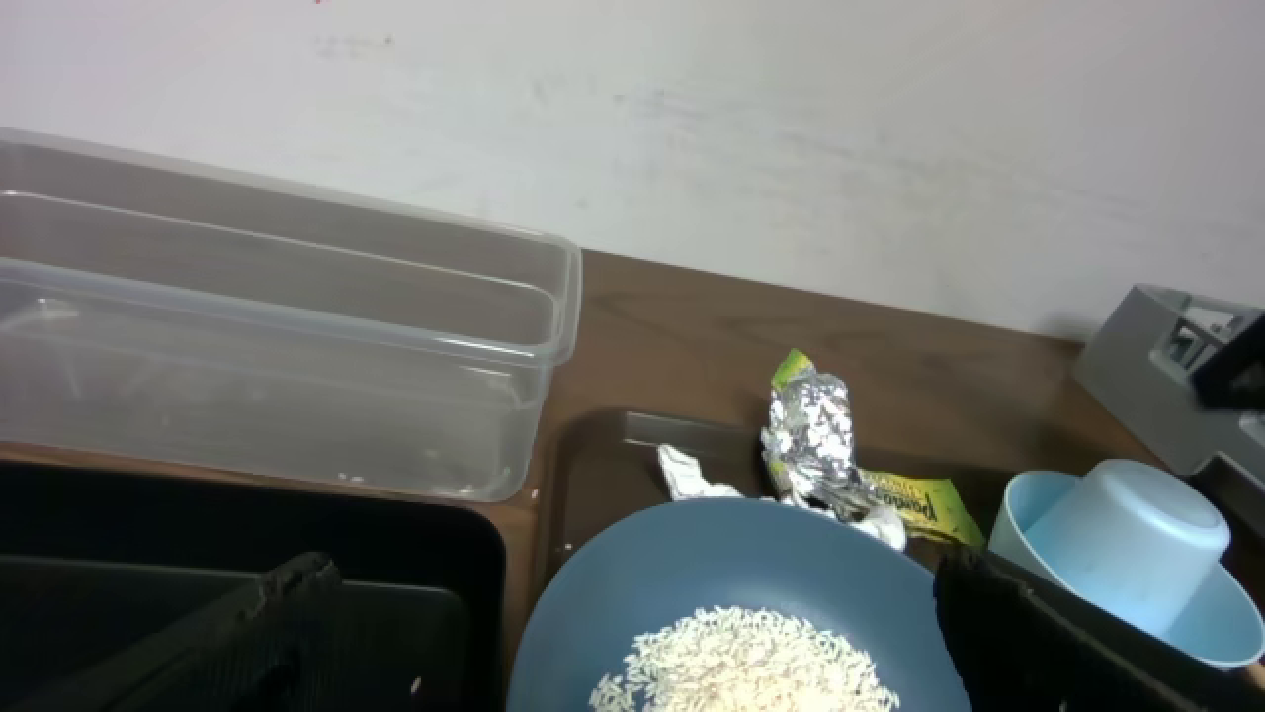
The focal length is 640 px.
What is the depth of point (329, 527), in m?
0.251
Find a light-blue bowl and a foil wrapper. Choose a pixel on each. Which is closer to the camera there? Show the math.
Light-blue bowl: at (1214, 631), depth ≈ 30.6 cm
Foil wrapper: at (811, 442), depth ≈ 36.4 cm
Compare the depths: 30.6 < 36.4
Answer: light-blue bowl
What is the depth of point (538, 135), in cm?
55.8
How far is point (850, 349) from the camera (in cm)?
56.9
